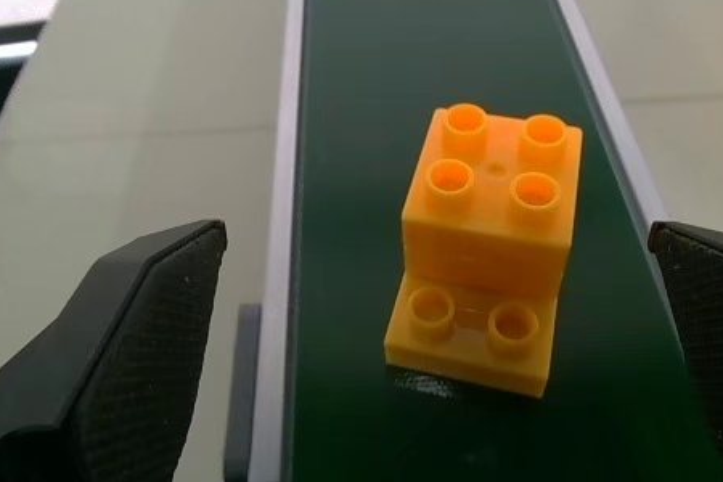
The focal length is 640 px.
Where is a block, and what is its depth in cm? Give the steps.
Location: (494, 190)
Endpoints: (460, 380), (506, 117)
Size in the image = sqrt((506 - 460)^2 + (380 - 117)^2) = 267 px
Real size: about 4.7 cm
Depth = focal length * real size / size in the image = 640 * 4.7 / 267 = 11.3 cm
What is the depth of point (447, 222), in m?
0.101
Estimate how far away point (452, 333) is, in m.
0.111
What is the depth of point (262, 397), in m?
0.118
